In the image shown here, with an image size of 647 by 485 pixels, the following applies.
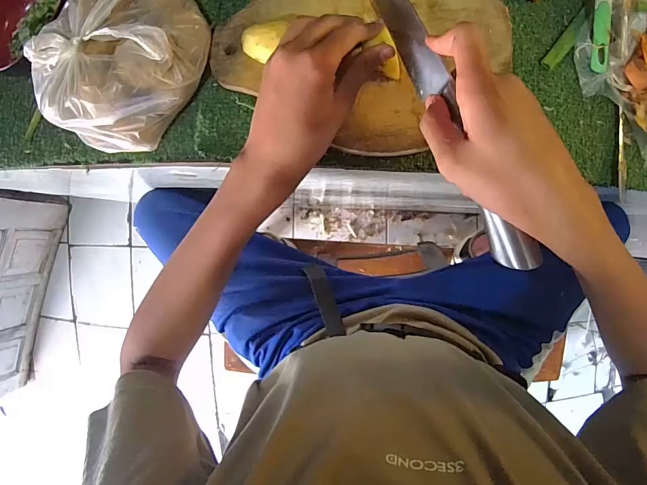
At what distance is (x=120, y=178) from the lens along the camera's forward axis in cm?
143.0

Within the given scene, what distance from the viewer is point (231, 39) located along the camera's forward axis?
1.100 feet

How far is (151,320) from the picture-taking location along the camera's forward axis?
0.341 meters

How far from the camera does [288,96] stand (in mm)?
274

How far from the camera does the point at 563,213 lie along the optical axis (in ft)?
0.680

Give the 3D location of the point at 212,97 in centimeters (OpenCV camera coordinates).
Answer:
(-10.3, -12.9, 35.3)

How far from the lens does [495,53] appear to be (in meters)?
0.316

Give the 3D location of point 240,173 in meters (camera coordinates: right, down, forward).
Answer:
(-0.063, -0.051, 0.306)

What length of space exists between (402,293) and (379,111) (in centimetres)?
29.9

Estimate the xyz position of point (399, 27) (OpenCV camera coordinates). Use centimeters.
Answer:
(5.6, -16.6, 28.8)

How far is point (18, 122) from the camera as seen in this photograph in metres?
0.365

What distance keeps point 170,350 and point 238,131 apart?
201 mm

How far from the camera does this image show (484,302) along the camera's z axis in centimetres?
55.4

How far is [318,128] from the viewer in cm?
28.6
